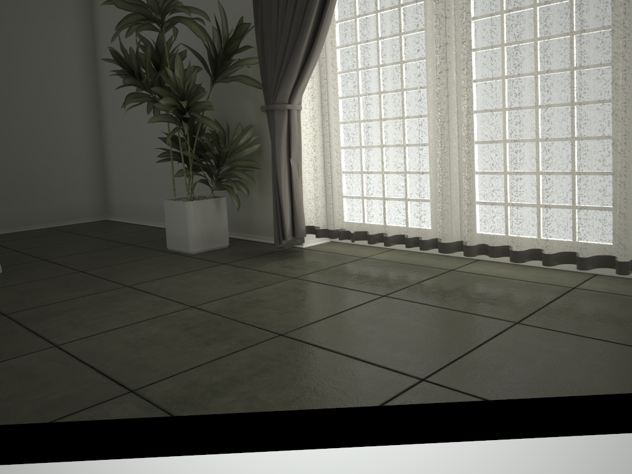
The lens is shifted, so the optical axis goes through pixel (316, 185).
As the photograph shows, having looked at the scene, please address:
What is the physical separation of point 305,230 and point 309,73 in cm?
97

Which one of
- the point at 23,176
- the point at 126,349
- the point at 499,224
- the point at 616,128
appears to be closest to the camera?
the point at 126,349

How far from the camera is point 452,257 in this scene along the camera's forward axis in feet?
10.4

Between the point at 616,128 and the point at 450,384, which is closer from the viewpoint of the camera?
the point at 450,384

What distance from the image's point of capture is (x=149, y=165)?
16.7 feet

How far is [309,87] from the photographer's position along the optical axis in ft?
11.4

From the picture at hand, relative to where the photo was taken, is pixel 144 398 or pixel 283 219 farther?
pixel 283 219

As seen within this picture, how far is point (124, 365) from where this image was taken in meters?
1.78

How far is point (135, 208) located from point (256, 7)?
2.69m

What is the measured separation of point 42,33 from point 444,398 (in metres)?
5.30

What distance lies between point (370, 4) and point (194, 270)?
1812 millimetres

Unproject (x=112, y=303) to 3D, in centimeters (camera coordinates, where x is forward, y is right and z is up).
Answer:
(254, -95, -55)

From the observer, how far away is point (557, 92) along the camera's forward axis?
7.87 ft

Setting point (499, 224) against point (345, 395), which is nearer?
point (345, 395)

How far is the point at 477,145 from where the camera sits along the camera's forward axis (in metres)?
2.66

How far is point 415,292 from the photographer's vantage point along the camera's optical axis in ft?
8.13

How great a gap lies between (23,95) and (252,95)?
8.73ft

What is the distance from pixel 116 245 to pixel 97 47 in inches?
100.0

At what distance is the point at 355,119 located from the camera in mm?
3214

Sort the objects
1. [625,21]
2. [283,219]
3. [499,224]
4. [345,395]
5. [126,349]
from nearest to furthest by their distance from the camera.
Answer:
1. [345,395]
2. [126,349]
3. [625,21]
4. [499,224]
5. [283,219]

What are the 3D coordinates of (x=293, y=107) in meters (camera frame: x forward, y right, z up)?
(3.33, -0.14, 0.47)

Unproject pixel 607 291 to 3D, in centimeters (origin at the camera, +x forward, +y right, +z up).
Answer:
(235, 126, -46)

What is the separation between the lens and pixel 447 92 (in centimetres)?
273
